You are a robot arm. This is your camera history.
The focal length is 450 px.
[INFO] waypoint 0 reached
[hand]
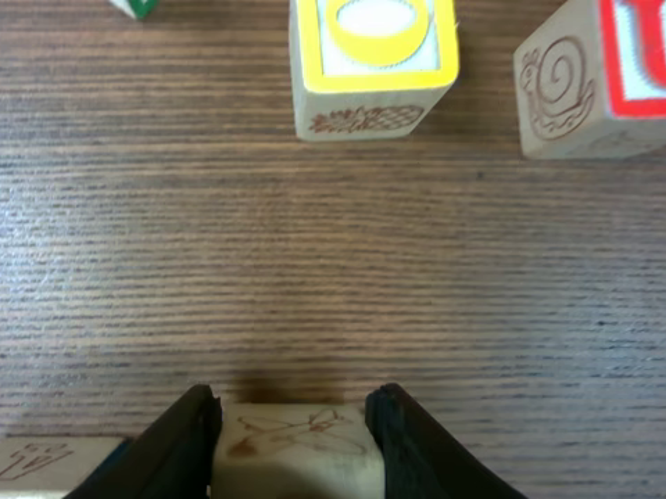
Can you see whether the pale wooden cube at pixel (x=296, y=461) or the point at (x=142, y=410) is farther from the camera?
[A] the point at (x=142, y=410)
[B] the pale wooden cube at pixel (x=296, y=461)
A
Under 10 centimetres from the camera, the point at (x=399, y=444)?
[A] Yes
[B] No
A
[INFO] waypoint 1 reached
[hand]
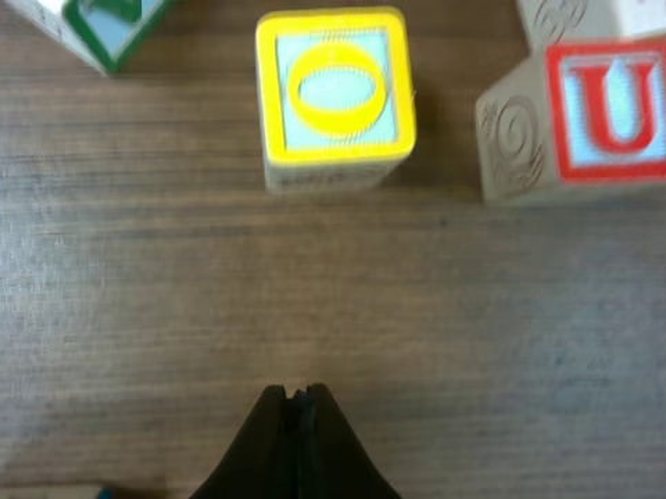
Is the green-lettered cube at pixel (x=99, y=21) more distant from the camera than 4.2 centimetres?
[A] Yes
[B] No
A
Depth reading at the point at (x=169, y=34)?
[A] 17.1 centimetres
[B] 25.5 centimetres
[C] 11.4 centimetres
C
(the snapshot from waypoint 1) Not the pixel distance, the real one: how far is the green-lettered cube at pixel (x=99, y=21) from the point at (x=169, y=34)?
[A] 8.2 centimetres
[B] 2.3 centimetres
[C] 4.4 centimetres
B
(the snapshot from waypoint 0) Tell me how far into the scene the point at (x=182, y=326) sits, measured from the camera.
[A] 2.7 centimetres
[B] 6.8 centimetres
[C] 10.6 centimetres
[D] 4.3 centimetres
C
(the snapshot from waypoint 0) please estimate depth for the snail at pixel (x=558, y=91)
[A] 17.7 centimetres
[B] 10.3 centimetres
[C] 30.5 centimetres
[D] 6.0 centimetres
B
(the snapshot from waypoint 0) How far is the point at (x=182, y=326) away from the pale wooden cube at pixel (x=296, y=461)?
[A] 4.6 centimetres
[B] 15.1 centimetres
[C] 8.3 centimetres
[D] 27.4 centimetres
A
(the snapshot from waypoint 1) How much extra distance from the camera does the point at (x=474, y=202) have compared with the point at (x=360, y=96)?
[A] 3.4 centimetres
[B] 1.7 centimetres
A
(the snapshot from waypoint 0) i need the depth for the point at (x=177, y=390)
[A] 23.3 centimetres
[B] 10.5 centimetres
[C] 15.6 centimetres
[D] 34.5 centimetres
B
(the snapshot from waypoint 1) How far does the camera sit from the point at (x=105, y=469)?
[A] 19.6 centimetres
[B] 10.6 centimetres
B
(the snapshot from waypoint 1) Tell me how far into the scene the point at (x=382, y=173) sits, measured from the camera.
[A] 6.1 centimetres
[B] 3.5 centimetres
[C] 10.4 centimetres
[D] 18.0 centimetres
C
